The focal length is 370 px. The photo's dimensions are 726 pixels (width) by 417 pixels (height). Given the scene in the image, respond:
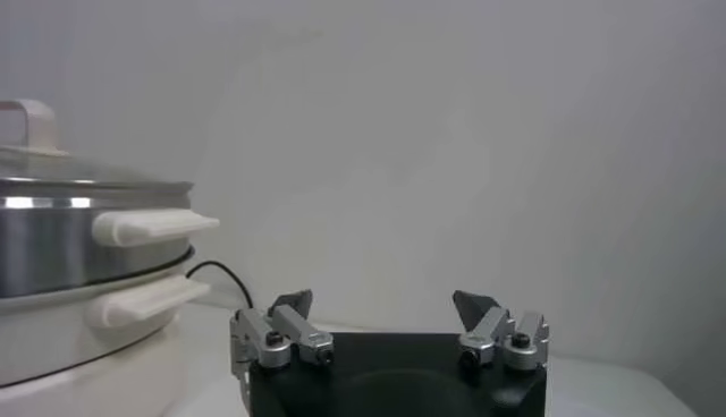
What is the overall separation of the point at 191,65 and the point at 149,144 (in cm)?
16.3

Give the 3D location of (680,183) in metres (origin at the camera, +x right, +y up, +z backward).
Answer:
(0.405, 0.035, -0.477)

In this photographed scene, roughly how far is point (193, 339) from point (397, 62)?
0.50 m

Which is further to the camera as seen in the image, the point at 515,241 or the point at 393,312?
the point at 393,312

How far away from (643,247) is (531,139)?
0.676 feet

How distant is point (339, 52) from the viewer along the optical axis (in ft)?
1.90

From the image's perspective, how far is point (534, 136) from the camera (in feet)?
1.69

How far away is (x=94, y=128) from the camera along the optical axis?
693mm

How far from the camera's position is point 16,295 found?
0.23 meters

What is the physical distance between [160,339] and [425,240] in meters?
0.36

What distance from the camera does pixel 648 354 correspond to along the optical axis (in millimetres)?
503

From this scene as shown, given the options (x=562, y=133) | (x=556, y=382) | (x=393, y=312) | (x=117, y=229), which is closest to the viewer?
(x=117, y=229)

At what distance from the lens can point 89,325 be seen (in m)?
0.26

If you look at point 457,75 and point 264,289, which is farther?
point 264,289

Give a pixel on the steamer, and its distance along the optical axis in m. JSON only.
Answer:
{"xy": [78, 272], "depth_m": 0.248}

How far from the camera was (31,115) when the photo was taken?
29.5 cm

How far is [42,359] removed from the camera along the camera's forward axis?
0.24 metres

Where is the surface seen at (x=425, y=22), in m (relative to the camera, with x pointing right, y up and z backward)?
(0.086, 0.276, -0.543)
